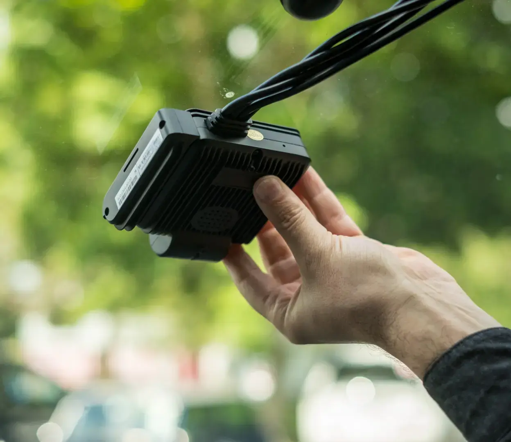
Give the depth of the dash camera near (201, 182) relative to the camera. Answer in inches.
about 16.5in
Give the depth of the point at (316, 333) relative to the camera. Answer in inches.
about 17.5in
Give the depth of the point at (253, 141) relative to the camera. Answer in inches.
about 16.4in
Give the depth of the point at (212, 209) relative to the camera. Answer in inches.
about 17.5in
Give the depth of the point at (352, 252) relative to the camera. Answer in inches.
about 16.7in
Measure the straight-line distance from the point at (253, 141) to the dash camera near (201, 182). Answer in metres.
about 0.037m
